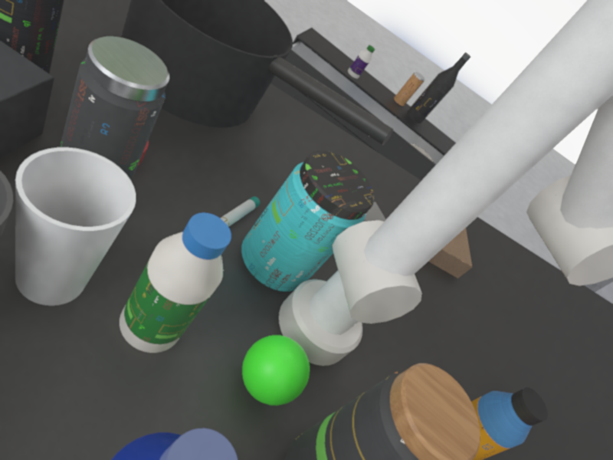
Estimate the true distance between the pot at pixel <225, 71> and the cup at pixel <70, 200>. approximately 0.264 m
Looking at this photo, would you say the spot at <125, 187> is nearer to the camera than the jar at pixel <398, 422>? nope
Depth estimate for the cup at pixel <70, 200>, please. approximately 0.348 m
